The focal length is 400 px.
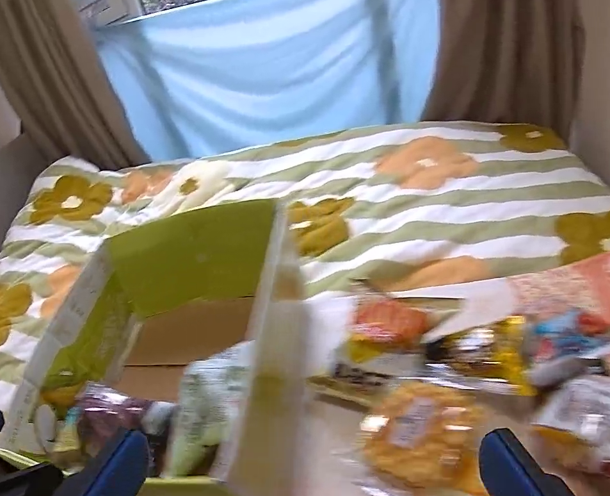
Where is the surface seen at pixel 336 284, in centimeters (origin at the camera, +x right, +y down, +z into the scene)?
(5.4, 6.2, 67.5)

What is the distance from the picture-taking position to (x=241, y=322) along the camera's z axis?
43.1 cm

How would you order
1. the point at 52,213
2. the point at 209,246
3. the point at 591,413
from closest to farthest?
1. the point at 591,413
2. the point at 209,246
3. the point at 52,213

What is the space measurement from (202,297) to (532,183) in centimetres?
78.5

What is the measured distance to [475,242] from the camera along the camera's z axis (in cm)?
71.1

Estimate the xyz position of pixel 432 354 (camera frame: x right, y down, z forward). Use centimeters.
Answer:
(10.5, 8.5, 30.4)

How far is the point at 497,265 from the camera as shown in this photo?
25.58 inches

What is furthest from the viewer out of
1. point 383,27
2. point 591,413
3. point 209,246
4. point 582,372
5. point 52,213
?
point 383,27

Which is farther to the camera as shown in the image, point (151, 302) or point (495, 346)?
point (151, 302)

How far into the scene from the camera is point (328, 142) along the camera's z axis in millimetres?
1139

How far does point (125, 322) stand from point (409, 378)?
1.177ft

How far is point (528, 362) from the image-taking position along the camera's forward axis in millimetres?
264

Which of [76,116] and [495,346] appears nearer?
[495,346]

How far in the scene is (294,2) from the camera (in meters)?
1.179

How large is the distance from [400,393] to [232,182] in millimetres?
922

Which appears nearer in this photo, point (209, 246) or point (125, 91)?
point (209, 246)

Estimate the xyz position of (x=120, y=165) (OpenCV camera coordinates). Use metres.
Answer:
(-0.713, -0.348, 1.400)

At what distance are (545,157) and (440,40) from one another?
50.2 cm

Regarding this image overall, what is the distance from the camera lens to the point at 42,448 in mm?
284

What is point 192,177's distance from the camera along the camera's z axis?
1.131 metres

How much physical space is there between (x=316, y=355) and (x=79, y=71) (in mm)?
1372

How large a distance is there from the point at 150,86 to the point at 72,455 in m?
1.399

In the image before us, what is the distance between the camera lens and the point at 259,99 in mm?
1398
